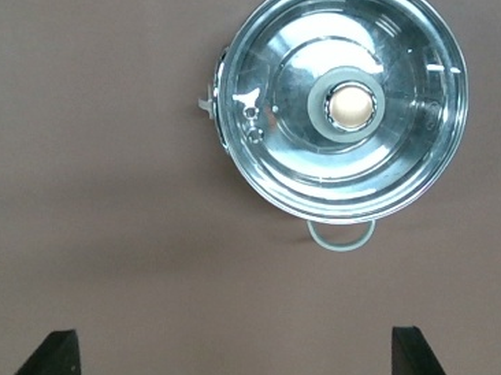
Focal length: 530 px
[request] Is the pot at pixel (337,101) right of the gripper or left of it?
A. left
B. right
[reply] B
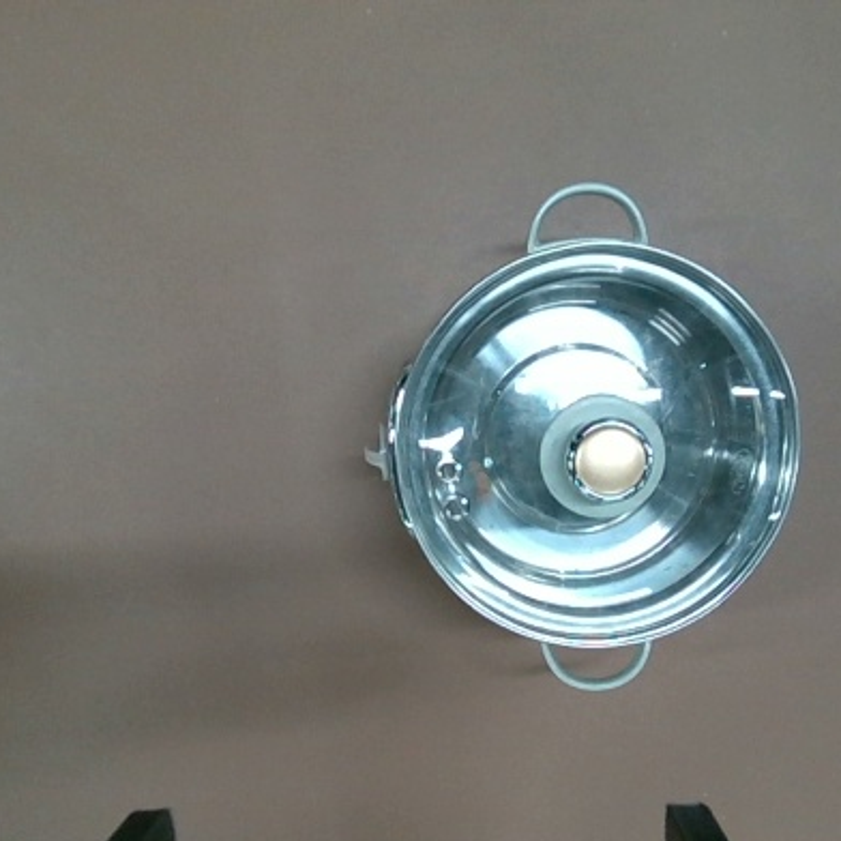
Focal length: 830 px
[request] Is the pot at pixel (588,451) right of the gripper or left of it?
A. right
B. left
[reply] A
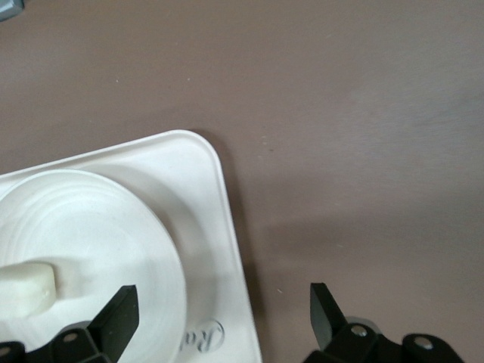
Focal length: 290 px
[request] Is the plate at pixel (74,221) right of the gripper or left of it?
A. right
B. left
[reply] B
